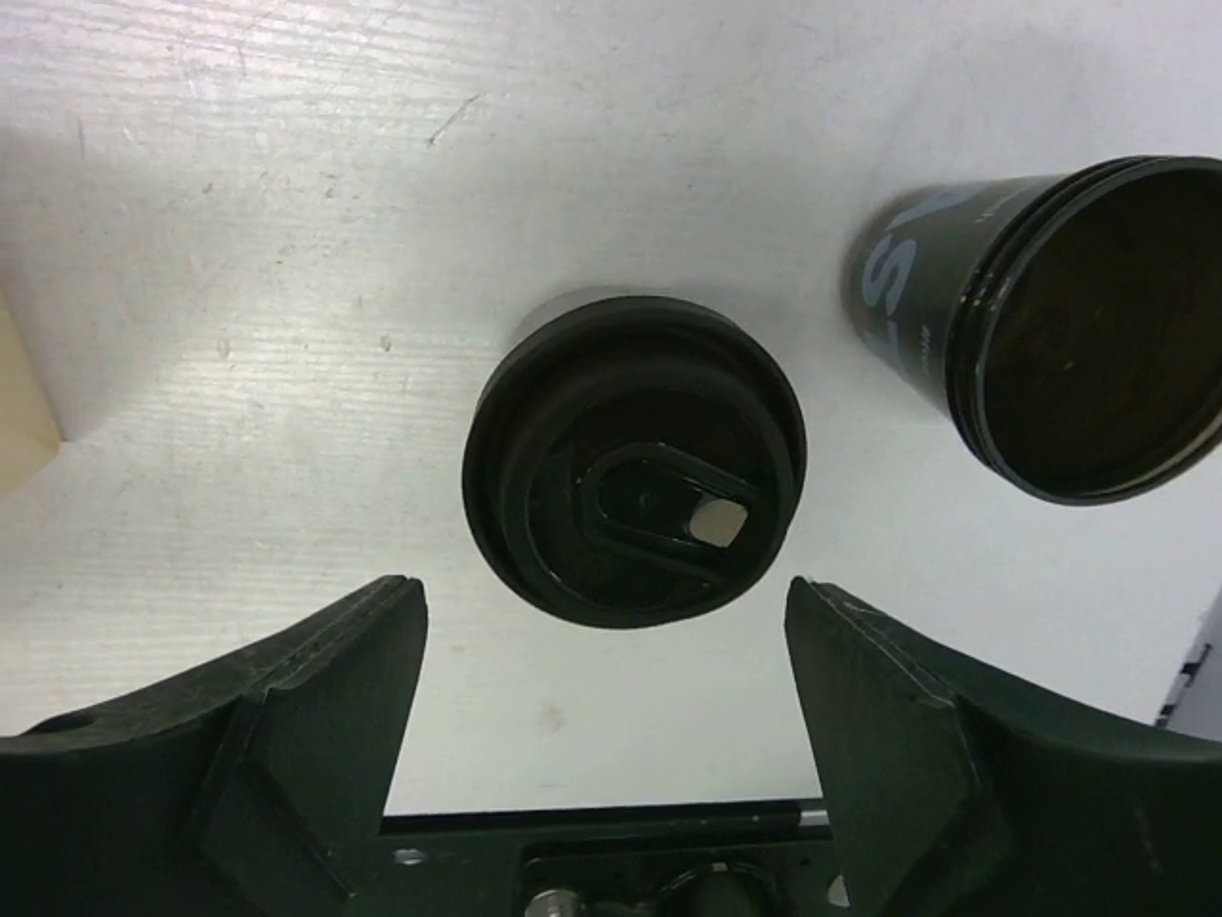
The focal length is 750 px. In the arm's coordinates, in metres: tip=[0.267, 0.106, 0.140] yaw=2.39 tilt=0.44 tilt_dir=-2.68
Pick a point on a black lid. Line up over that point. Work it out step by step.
Black lid: pixel (634, 463)
Going straight down, the gripper lands at: (574, 487)
Error right in the picture: about 0.014 m
Error up in the picture: about 0.004 m
Picture right, in the arm's axes = (cos(yaw), sin(yaw)) = (cos(2.39), sin(2.39)) = (-0.731, 0.683)
Picture up, in the arm's axes = (-sin(yaw), cos(yaw)) = (-0.683, -0.731)
Move = error right * picture right + error up * picture up = 0.014 * (-0.731, 0.683) + 0.004 * (-0.683, -0.731) = (-0.013, 0.007) m
Goal = tip + move = (0.267, 0.106) + (-0.013, 0.007) = (0.254, 0.113) m
Distance to move = sqrt((-0.013)^2 + 0.007^2) = 0.015 m
Lined up to begin with (within 0.02 m)? 0.015 < 0.02, so yes
